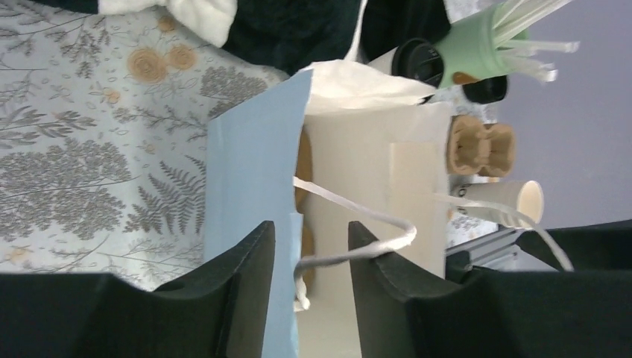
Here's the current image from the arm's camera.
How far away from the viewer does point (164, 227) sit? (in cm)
38.3 cm
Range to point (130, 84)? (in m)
0.357 m
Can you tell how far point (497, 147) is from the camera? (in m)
0.667 m
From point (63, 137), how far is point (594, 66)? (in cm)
91.0 cm
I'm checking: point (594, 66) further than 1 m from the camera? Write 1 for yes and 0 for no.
0
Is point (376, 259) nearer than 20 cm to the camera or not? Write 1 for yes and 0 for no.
1
